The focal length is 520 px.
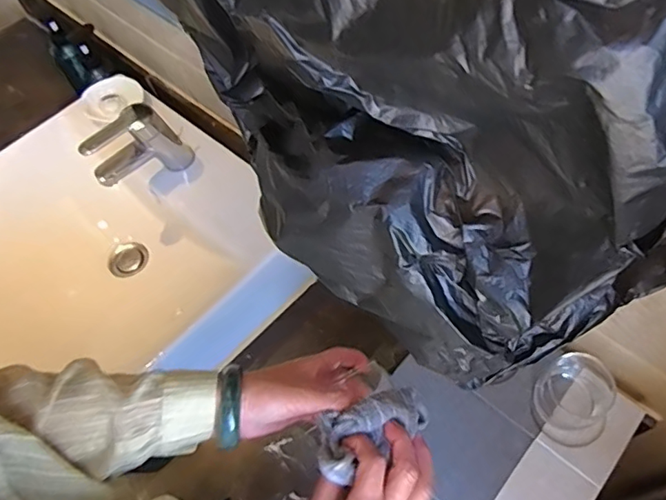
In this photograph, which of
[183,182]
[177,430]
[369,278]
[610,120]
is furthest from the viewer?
[183,182]

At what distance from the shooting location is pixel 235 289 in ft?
2.22

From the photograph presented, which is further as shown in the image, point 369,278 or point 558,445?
point 558,445

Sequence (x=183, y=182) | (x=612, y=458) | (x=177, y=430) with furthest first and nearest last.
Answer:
1. (x=183, y=182)
2. (x=612, y=458)
3. (x=177, y=430)

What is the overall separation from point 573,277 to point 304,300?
2.106 ft

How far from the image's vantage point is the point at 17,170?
81.4 centimetres

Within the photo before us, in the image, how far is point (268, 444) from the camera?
2.280 feet

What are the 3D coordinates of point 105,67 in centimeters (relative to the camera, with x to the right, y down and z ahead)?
(-38.1, -30.6, 92.2)

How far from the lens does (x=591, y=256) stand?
0.15 metres

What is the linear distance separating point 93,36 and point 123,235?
334 millimetres

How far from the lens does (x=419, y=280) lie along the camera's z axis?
0.19 meters

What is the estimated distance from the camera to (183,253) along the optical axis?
2.614 feet

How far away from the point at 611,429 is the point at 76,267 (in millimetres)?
747

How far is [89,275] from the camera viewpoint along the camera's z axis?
80.8 cm

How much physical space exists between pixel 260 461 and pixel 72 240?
1.427 feet

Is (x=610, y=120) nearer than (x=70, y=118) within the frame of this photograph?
Yes

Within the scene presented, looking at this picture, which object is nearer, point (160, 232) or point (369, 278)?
point (369, 278)

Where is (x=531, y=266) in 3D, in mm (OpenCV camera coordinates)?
(68, 6, 174)

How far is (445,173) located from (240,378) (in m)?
0.30

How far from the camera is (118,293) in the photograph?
80.5cm

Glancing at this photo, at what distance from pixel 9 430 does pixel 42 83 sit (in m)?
0.90

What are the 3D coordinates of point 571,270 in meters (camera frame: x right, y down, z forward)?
(0.076, 0.006, 0.160)

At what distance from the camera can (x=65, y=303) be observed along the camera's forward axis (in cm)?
79.4
